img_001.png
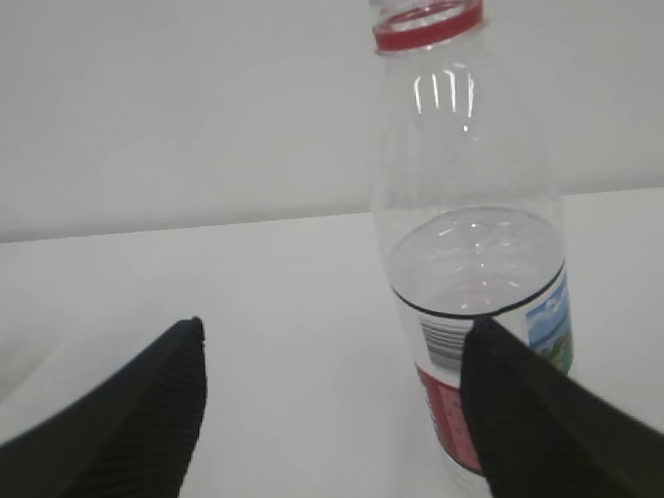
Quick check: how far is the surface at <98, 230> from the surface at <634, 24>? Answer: 583 mm
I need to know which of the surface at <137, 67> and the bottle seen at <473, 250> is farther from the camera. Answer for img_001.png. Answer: The surface at <137, 67> lies farther out.
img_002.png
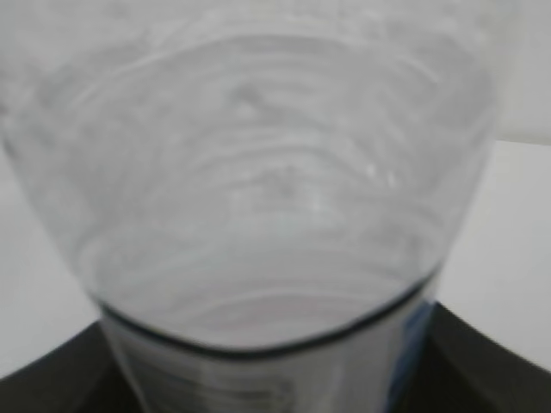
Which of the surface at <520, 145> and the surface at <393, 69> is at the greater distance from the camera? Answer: That would be the surface at <520, 145>.
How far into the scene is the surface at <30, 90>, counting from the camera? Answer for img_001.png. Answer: Roughly 525 mm.
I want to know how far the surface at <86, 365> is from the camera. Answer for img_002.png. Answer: About 72 mm from the camera.
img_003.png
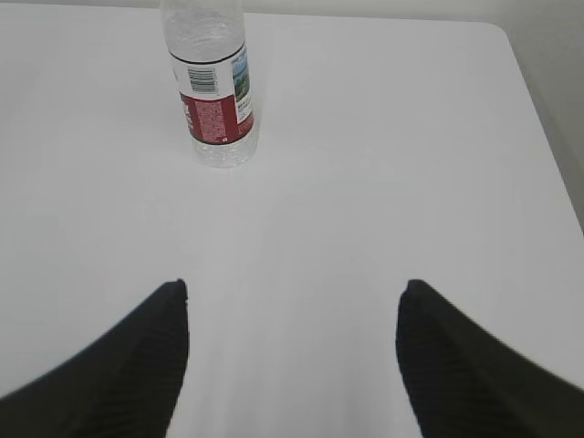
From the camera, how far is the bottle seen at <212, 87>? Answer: About 362 mm.
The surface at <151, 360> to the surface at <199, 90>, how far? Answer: The distance is about 303 mm.
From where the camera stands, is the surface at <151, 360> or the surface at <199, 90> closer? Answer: Closer: the surface at <151, 360>
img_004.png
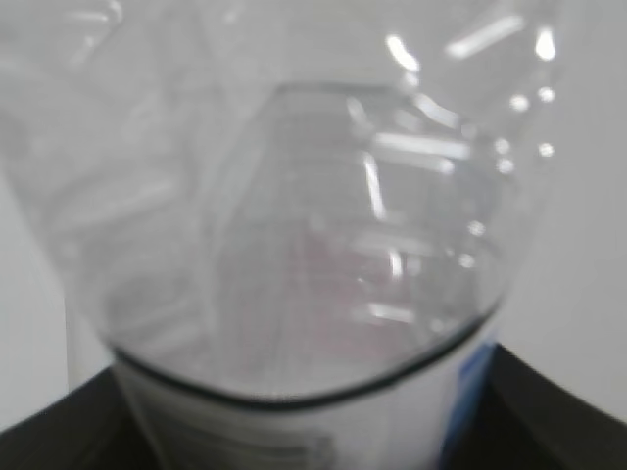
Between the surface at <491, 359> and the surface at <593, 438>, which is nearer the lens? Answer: Pretty sure it's the surface at <593, 438>.
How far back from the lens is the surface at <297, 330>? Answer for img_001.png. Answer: It's 362 mm away.
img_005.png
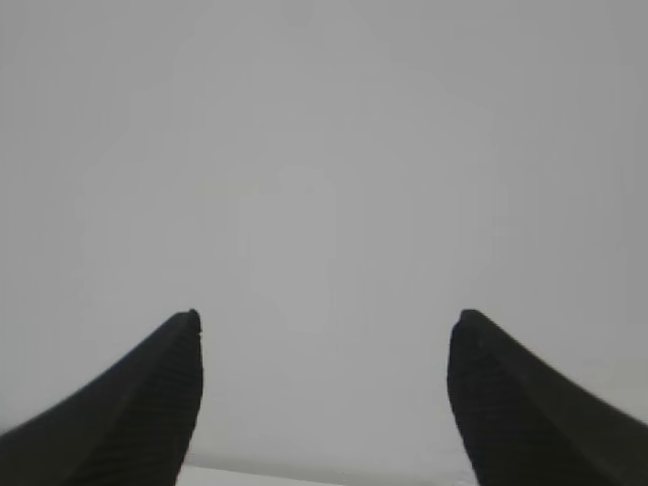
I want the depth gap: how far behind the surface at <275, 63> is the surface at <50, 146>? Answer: Depth difference is 64 mm.
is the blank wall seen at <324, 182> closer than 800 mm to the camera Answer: yes
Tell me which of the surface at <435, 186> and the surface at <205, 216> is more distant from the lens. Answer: The surface at <205, 216>.
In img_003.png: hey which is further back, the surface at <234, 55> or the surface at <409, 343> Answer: The surface at <234, 55>, it's more distant.
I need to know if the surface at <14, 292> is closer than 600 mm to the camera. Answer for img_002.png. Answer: yes
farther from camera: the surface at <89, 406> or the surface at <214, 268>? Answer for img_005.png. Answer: That would be the surface at <214, 268>.
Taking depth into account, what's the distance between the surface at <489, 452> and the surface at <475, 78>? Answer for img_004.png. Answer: Just about 271 mm.
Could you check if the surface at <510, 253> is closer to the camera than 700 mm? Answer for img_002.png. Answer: yes
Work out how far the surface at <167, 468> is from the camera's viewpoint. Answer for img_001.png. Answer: Roughly 97 mm from the viewpoint.
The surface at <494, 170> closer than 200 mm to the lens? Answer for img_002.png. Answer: no
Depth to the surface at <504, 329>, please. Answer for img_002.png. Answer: Its depth is about 243 mm.
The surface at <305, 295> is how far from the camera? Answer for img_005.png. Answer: I'd estimate 474 mm.
